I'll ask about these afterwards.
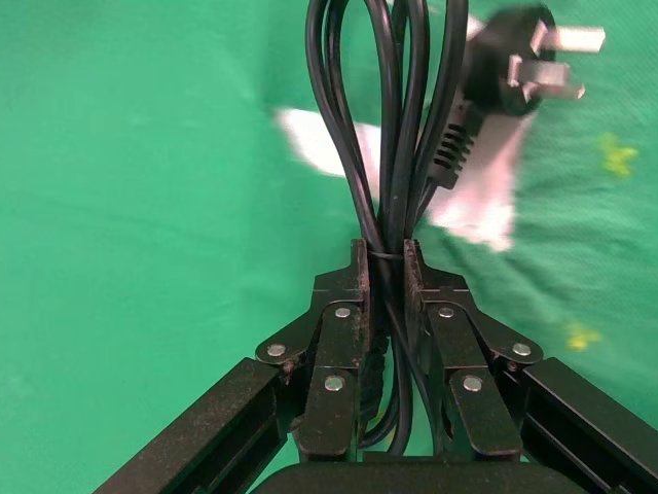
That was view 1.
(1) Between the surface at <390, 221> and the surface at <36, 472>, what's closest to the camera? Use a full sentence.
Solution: Checking the surface at <390, 221> against the surface at <36, 472>, the one with less depth is the surface at <390, 221>.
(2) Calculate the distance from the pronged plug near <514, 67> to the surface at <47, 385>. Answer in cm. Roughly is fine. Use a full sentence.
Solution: A string stretched from the pronged plug near <514, 67> to the surface at <47, 385> would measure 32 centimetres.
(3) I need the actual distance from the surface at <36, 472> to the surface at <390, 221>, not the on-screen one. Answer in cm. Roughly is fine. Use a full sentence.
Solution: The 3D distance between the surface at <36, 472> and the surface at <390, 221> comes to 31 centimetres.
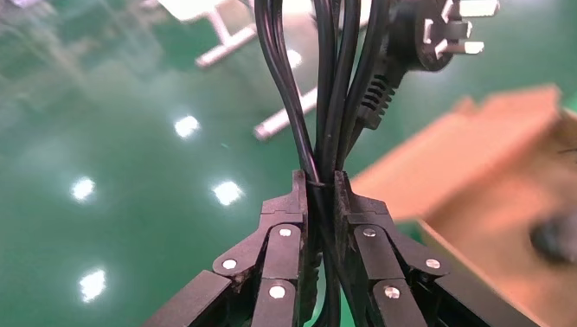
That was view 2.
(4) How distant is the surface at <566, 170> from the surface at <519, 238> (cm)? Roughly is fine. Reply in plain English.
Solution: Straight-line distance, the surface at <519, 238> to the surface at <566, 170>: 11 centimetres.
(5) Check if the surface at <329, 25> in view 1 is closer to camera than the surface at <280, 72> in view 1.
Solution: Yep
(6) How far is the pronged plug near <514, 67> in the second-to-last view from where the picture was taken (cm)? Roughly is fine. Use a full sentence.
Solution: The pronged plug near <514, 67> in the second-to-last view appears at a camera distance of 16 centimetres.
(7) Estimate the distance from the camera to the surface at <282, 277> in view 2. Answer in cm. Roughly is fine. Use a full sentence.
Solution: The camera sees the surface at <282, 277> in view 2 at a depth of 10 centimetres.
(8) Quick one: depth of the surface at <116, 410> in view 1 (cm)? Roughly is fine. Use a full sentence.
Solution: As far as I can tell, the surface at <116, 410> in view 1 is 28 centimetres from the camera.
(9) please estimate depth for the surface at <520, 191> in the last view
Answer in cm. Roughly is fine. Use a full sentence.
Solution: The surface at <520, 191> in the last view is at a depth of 46 centimetres.
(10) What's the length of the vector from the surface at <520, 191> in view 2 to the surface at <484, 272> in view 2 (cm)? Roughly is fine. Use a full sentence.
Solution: The straight-line distance between the surface at <520, 191> in view 2 and the surface at <484, 272> in view 2 is 12 centimetres.
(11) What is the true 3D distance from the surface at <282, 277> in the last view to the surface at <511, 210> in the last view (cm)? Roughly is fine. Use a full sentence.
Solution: distance from the surface at <282, 277> in the last view to the surface at <511, 210> in the last view is roughly 44 centimetres
